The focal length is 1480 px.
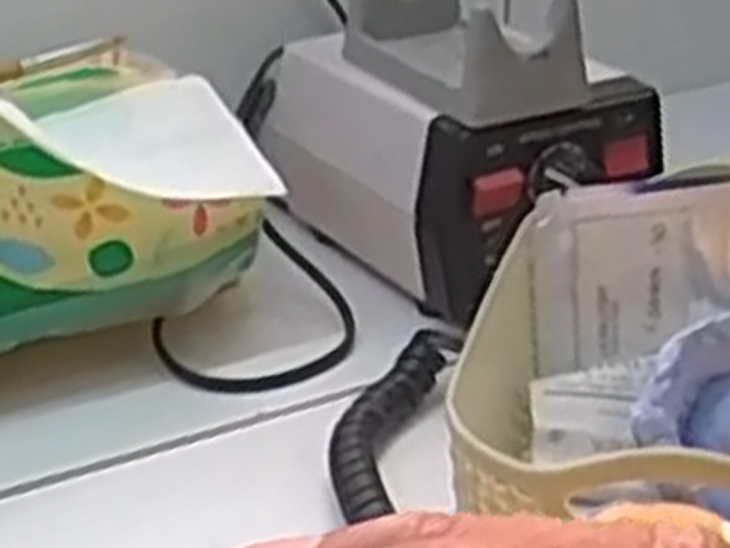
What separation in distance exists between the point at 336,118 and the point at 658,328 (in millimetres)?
173

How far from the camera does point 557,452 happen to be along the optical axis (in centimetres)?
43.1

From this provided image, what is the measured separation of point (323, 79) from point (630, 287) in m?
0.18

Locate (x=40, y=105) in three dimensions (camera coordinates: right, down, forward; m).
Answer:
(-0.118, -0.061, 0.539)

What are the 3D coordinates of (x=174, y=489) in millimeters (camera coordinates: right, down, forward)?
(-60, 68, 469)

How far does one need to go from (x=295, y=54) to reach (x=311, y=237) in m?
0.08

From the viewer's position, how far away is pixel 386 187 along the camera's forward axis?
1.812ft

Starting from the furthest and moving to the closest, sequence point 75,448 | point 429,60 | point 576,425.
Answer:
point 429,60
point 75,448
point 576,425

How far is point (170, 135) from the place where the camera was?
20.56 inches

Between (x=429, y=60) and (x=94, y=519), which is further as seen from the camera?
(x=429, y=60)

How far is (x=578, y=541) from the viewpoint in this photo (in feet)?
0.52

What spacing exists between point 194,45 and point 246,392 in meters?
0.22

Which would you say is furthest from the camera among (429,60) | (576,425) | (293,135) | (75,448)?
(293,135)

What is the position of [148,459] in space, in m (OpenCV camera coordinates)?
(-0.072, 0.061, 0.493)

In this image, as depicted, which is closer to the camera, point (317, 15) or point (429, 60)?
point (429, 60)

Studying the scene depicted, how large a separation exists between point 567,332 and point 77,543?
0.534 ft

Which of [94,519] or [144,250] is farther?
[144,250]

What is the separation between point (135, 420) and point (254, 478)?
0.208ft

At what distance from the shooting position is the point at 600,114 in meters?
0.55

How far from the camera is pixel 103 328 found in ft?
1.75

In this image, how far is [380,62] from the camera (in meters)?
0.57

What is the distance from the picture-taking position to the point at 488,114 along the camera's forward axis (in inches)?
20.41

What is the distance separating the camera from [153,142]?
1.699ft
